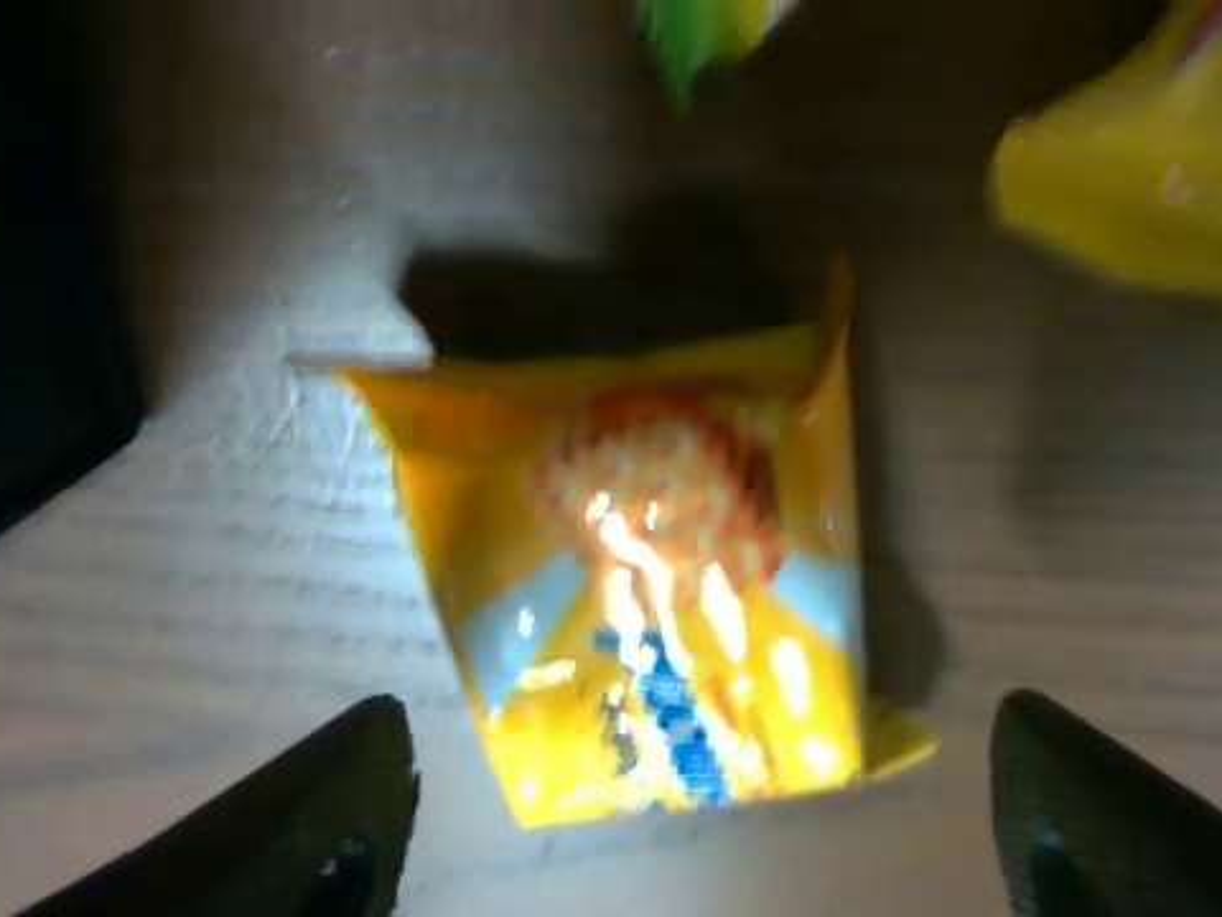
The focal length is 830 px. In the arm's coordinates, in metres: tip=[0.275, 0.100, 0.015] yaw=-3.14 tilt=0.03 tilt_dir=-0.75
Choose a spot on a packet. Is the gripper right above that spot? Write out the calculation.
Packet: pixel (647, 612)
Spot straight below the gripper: (689, 741)
Offset right in the picture ≈ -0.004 m
Offset up in the picture ≈ 0.018 m
Picture right, in the arm's axes = (cos(yaw), sin(yaw)) = (cos(-3.14), sin(-3.14)) = (-1.000, -0.002)
Picture up, in the arm's axes = (-sin(yaw), cos(yaw)) = (0.002, -1.000)
Move = offset right · picture right + offset up · picture up = -0.004 · (-1.000, -0.002) + 0.018 · (0.002, -1.000) = (0.004, -0.018) m
Target = tip + move = (0.275, 0.100) + (0.004, -0.018) = (0.279, 0.082) m
Length of the move = √(0.004² + (-0.018)²) = 0.018 m
Lined up (within 0.02 m)? 0.018 < 0.02, so yes
